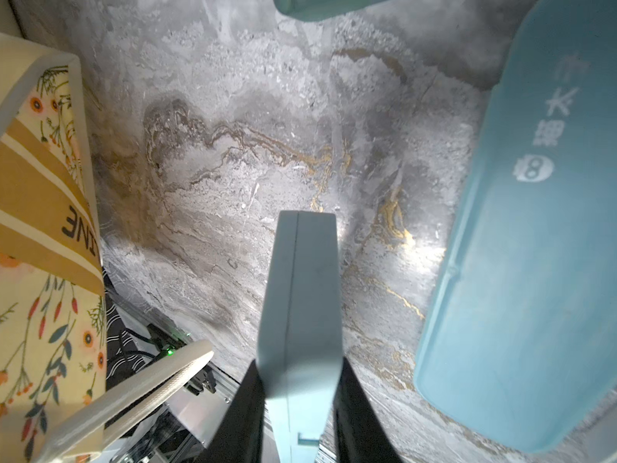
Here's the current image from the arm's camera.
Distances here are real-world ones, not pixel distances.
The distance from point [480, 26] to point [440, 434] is 0.259m.
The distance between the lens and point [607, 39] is 0.079m.
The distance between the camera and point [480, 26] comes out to 0.099m.
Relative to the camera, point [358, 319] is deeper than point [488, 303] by 0.078m.
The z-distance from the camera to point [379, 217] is 0.157m.
